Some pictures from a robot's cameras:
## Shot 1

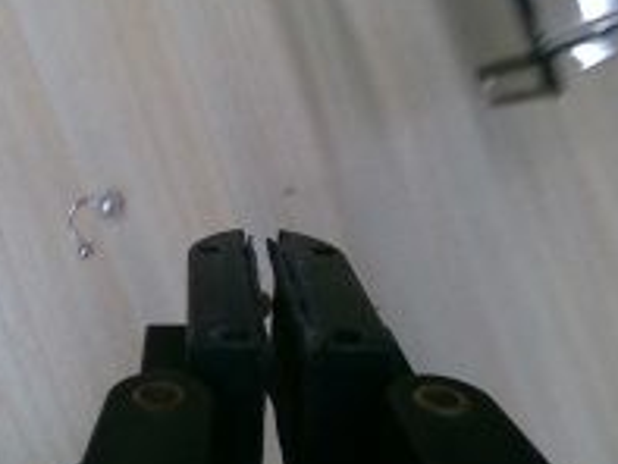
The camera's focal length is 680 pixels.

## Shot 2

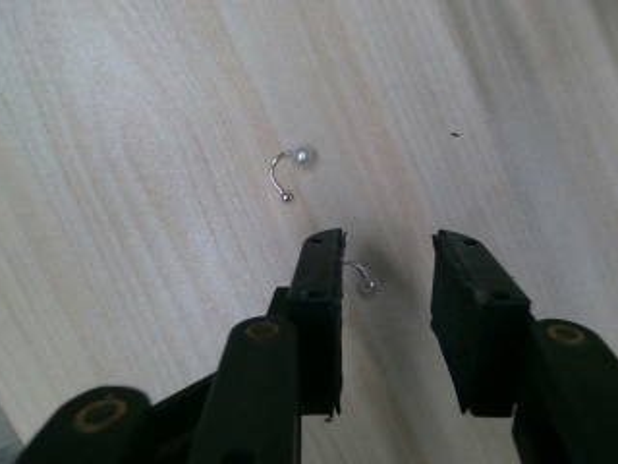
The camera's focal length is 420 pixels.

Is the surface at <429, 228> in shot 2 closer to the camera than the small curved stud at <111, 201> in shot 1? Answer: yes
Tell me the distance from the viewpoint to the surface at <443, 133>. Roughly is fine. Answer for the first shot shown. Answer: about 17 cm
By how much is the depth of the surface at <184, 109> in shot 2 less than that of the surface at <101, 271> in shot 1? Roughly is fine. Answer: 4 cm
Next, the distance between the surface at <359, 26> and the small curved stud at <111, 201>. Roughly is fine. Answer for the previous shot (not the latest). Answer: about 7 cm
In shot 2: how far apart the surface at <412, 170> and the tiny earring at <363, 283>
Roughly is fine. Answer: about 3 cm
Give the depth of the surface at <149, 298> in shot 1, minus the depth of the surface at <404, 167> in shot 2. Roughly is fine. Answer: 4 cm
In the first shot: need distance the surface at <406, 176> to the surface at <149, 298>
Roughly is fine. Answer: about 7 cm
